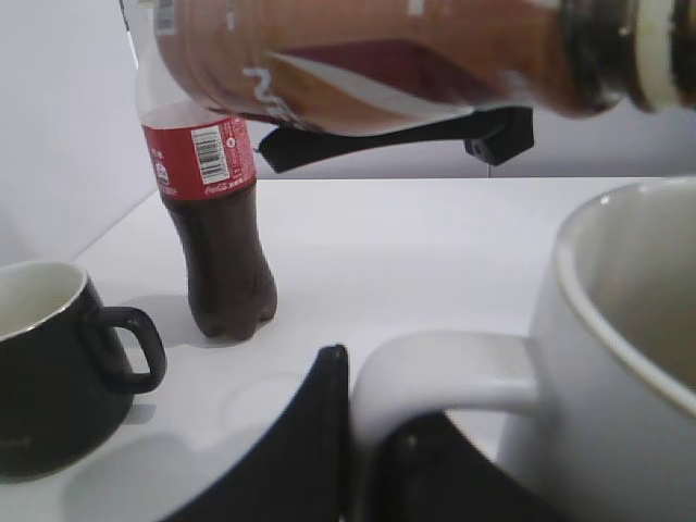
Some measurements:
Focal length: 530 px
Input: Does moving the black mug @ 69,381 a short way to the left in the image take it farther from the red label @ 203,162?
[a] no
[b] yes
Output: b
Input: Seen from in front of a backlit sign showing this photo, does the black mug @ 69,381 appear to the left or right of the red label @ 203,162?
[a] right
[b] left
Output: b
